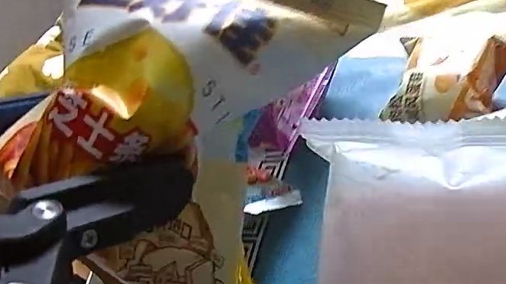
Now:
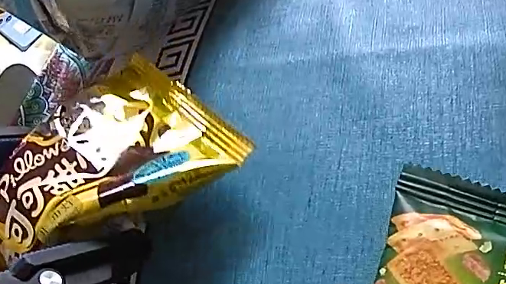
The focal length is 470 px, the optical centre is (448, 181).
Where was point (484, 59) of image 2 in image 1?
out of view
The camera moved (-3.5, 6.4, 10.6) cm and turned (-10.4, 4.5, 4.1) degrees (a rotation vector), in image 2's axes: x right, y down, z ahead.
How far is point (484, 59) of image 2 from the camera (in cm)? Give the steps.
Match in image 1: out of view, so can't triangulate
Estimated depth ≈ 16.8 cm
